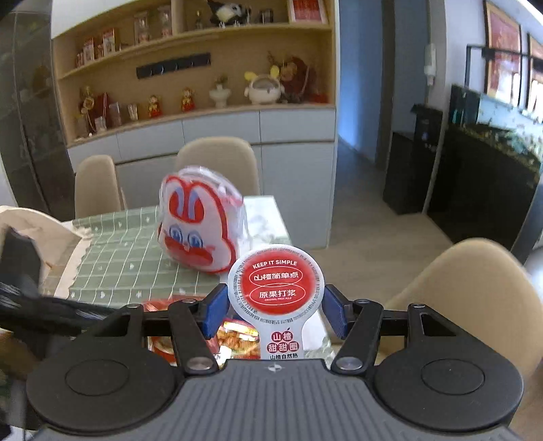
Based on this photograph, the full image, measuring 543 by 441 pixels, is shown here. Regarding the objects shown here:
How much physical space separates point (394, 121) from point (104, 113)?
2.832m

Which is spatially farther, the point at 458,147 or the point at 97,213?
the point at 458,147

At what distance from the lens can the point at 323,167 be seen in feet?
4.691

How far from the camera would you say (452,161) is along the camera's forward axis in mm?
1608

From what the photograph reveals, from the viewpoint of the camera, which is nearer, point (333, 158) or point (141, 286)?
point (141, 286)

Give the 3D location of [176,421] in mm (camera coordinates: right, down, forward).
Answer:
(-19, 38, 37)

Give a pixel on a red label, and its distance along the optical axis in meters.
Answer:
(276,282), 0.141 meters

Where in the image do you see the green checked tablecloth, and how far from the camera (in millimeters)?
(129,258), 558 millimeters

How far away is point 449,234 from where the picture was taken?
178.1 centimetres

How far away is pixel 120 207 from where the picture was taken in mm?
1027

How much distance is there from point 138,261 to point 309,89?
1.314 m

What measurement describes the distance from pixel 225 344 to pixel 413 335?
0.307 metres

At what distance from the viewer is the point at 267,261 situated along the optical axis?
149 mm

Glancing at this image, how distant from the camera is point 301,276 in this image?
14.2 centimetres

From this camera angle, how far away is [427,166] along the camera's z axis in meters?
1.841

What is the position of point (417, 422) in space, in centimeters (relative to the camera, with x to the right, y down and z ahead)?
(2.7, 3.7, 3.2)

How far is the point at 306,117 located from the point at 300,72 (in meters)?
0.361

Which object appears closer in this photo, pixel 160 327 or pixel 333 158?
pixel 160 327

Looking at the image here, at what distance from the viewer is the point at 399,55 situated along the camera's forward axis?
2048mm

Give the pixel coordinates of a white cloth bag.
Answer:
(31, 227)
